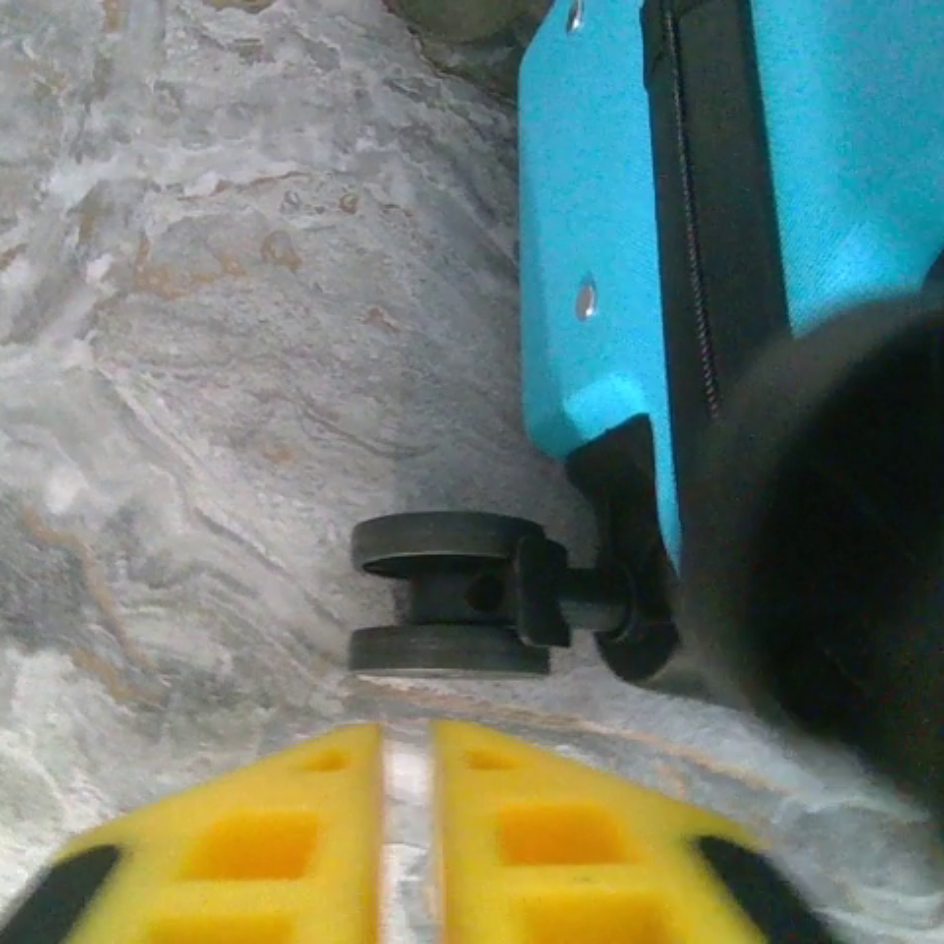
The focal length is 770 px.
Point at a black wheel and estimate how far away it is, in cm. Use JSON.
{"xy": [443, 649], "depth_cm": 19.6}
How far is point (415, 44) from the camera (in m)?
0.31
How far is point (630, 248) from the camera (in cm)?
19.3
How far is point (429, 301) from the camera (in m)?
0.28
